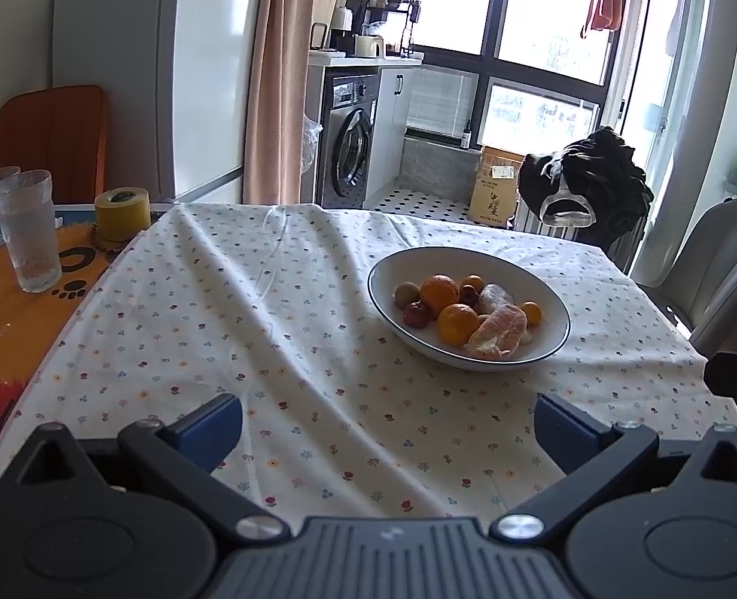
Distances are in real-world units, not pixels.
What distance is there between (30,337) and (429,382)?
38.9cm

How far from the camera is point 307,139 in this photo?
1.553 m

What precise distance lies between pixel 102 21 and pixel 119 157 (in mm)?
385

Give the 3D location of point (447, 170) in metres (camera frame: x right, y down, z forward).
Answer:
(0.528, -0.865, 2.872)

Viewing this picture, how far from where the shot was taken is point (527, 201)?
1.342 metres

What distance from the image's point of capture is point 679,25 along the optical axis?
1.138 metres

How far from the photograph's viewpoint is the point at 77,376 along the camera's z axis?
316mm

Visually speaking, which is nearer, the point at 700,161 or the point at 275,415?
the point at 275,415

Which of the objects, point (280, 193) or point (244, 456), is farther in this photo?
point (280, 193)

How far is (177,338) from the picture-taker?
379mm

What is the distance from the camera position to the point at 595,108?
2.401m

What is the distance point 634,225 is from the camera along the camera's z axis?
1.186 metres

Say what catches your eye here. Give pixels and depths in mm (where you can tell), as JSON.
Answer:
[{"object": "yellow tape roll", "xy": [122, 213], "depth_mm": 513}, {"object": "flowered tablecloth", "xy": [251, 311], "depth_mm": 412}, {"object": "white bowl", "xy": [469, 306]}, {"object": "glasses", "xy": [30, 231]}]

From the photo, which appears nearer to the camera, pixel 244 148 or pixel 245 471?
pixel 245 471

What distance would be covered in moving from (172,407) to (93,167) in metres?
0.874

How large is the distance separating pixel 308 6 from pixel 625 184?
1132mm

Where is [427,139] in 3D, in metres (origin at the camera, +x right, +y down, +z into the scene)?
(0.398, -1.102, 2.902)

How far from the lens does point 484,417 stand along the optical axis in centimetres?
34.4
